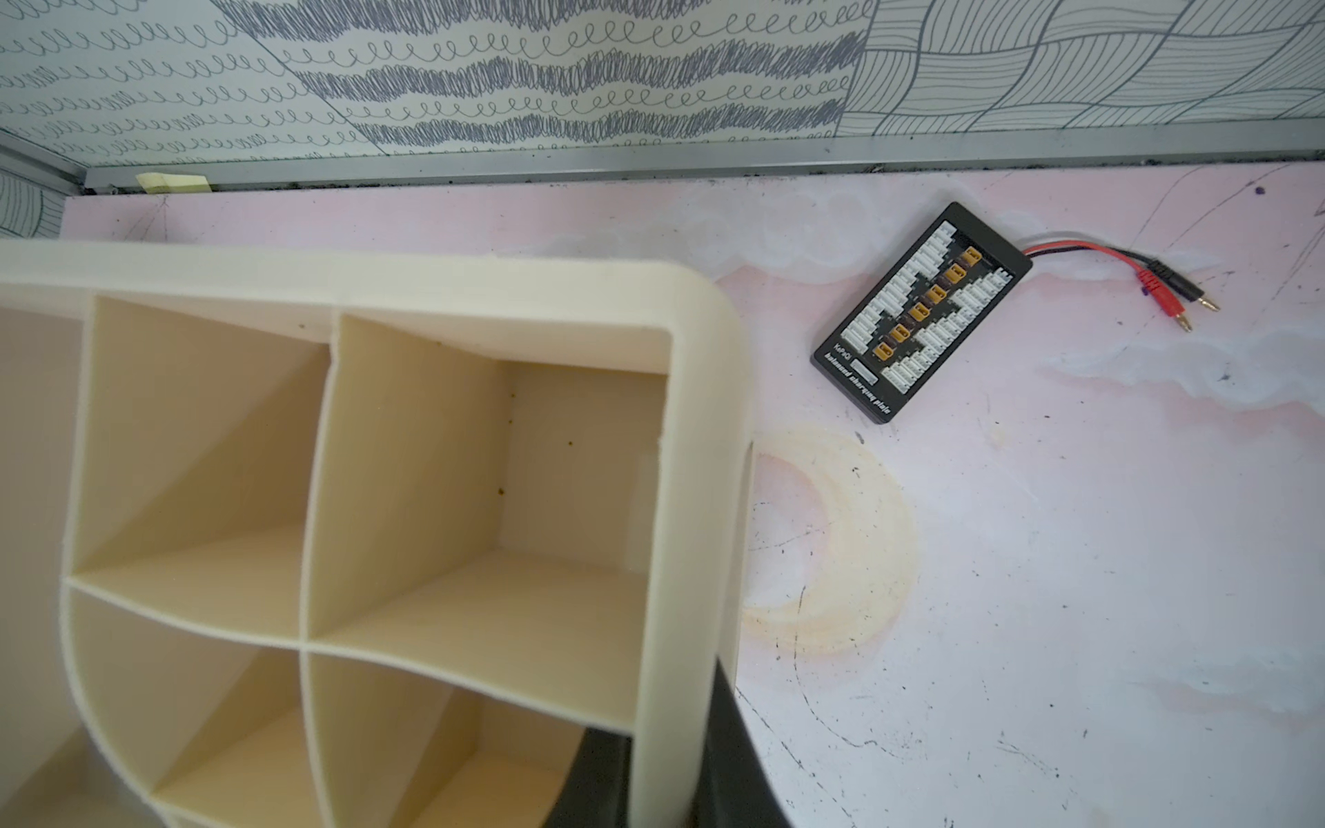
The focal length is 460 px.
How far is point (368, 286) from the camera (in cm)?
7.3
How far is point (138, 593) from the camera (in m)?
0.087
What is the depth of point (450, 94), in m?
0.361
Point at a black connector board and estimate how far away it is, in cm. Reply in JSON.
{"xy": [880, 355], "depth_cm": 32.4}
